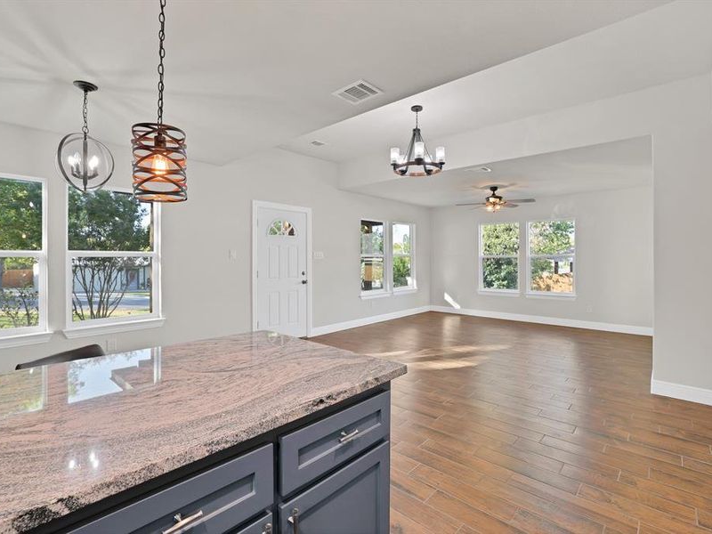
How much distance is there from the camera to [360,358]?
1.61 meters

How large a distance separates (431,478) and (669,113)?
12.5ft

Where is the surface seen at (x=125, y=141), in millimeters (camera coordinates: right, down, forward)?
(-2406, -1309, 3960)

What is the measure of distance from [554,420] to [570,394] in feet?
2.26

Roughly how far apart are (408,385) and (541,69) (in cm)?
317

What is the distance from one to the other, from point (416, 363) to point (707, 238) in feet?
9.98

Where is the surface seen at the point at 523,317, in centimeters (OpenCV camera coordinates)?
(336, 101, 749)

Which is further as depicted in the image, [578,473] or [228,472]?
[578,473]

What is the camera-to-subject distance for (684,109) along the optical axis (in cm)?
335

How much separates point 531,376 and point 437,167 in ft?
8.24

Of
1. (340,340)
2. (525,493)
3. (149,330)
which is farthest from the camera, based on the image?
(340,340)

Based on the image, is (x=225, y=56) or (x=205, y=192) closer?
(x=225, y=56)

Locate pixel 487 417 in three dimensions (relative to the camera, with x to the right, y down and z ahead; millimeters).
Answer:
(1073, 1231, 3057)

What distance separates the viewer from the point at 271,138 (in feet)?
12.4

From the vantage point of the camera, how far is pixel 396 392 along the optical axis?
3.65m

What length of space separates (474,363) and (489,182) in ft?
9.57

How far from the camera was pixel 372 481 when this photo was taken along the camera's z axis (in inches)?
53.3

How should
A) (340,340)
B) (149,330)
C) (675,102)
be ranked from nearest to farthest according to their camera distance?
1. (675,102)
2. (149,330)
3. (340,340)

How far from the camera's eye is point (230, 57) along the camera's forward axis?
2.34 meters

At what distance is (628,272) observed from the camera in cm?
624

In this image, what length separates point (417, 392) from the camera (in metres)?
3.63

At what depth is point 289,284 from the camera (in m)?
5.80

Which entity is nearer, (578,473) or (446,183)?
(578,473)
